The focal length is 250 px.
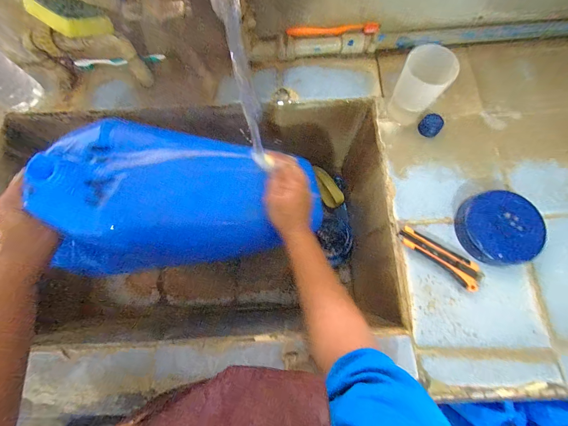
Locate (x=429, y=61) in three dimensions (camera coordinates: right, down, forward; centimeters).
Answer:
(22.0, -23.0, 37.5)

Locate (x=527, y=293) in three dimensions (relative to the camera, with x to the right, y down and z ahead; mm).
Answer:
(377, 124, 383)

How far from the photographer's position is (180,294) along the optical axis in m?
0.673

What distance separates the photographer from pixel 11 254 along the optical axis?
11.09 inches

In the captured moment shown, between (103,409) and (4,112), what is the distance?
0.595 m

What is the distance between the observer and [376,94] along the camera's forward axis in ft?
1.611

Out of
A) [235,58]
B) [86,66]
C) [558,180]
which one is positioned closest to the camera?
[235,58]

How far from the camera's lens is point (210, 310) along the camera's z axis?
669 mm

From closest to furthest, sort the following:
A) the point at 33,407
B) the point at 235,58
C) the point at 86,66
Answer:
the point at 235,58 < the point at 33,407 < the point at 86,66

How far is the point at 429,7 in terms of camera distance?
0.472 metres

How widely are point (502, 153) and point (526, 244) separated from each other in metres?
0.179

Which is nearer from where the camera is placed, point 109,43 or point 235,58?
point 235,58

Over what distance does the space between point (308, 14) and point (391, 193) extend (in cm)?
36.8

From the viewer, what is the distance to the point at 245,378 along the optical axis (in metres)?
0.218

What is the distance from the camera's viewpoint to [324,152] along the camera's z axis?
692 mm

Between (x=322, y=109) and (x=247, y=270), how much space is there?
45.4 cm

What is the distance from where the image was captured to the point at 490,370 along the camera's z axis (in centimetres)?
36.1

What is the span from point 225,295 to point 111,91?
0.550 metres

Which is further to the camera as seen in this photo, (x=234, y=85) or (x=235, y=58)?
(x=234, y=85)

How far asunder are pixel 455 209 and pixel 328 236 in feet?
1.076

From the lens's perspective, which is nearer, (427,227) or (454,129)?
(427,227)

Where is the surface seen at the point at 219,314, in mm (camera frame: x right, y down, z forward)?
(-174, 273, 666)

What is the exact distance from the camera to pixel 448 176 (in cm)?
44.2
